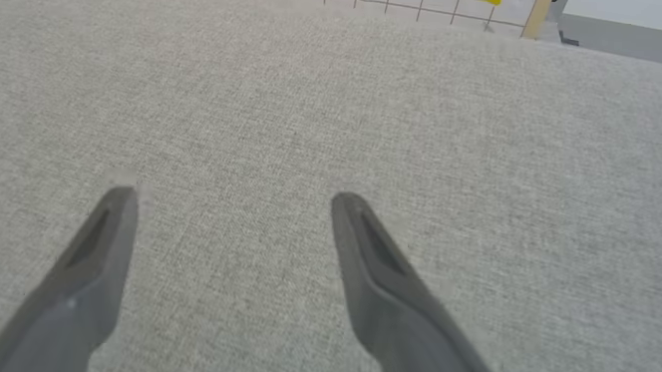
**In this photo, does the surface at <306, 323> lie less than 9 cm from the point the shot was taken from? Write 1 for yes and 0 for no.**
0

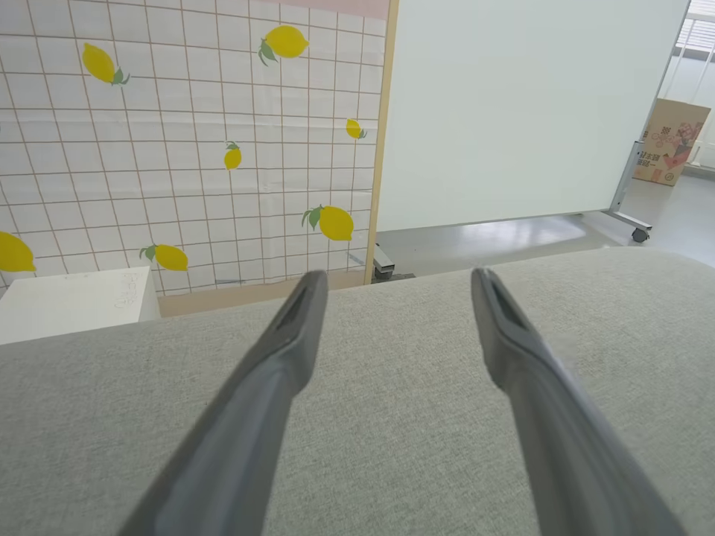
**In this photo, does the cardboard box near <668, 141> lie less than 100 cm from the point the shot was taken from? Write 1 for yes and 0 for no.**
0

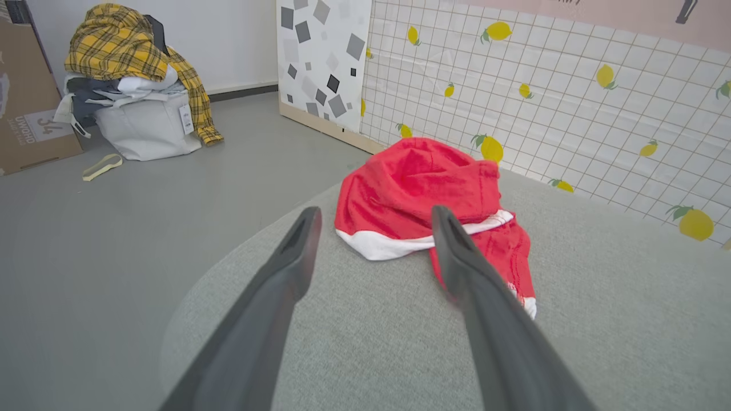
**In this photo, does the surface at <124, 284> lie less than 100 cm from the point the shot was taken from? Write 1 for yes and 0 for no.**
1

